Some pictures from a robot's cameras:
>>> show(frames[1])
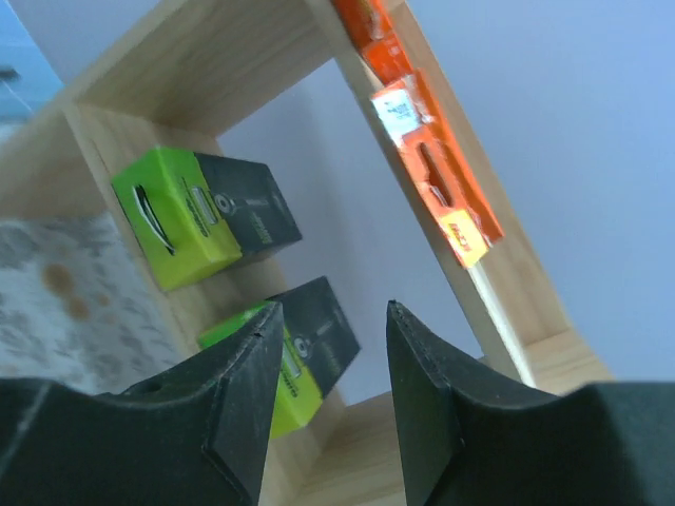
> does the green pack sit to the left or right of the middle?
left
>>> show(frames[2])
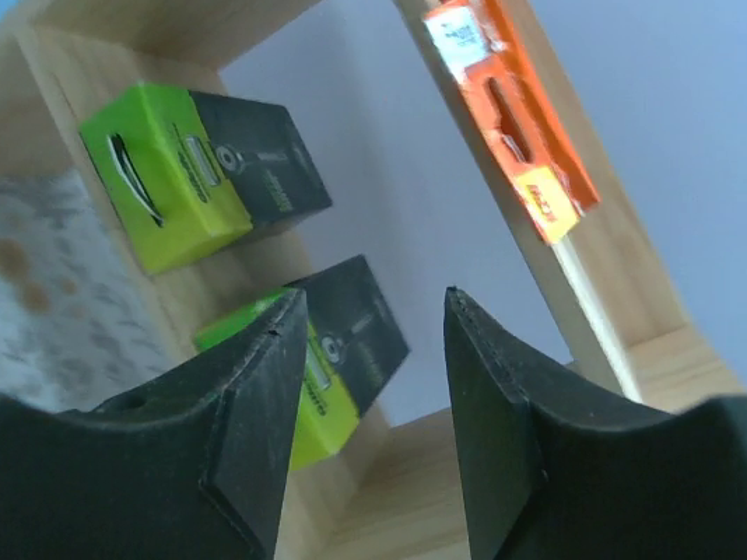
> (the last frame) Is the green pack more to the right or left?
left
